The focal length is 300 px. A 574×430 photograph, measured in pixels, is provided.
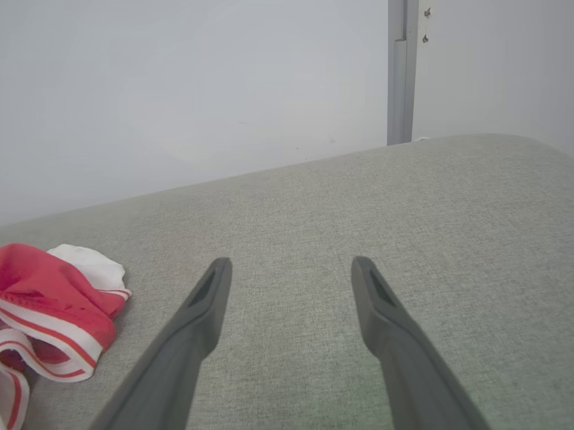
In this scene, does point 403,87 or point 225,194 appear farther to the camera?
point 403,87

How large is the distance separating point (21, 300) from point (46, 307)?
0.60 inches

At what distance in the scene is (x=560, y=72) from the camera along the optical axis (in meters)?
0.59

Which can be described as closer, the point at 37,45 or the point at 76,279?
the point at 76,279

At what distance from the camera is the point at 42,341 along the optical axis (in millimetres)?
189

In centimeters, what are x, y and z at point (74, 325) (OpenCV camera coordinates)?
(-13.5, 7.1, 18.6)

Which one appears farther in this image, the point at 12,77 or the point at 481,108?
the point at 481,108

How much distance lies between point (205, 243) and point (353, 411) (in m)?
0.18

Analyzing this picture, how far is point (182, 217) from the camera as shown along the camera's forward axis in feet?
1.04

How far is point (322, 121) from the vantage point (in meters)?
0.53

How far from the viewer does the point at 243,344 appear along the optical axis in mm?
185

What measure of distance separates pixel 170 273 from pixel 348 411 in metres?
0.17

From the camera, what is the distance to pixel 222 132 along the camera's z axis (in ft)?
1.73

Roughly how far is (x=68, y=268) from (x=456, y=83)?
686 mm

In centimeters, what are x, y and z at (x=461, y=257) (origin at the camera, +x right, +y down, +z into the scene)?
(12.2, 2.9, 20.7)

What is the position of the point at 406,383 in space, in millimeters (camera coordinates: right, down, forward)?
(26, 37, 66)

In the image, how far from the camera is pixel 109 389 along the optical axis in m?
0.18

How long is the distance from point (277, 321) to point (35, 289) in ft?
0.53

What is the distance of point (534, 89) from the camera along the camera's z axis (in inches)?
23.67

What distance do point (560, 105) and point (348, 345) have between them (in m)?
0.78

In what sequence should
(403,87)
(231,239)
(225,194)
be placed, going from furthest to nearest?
(403,87), (225,194), (231,239)

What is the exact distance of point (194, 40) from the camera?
0.45 meters

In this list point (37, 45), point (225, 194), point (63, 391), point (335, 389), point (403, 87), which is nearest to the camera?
point (335, 389)
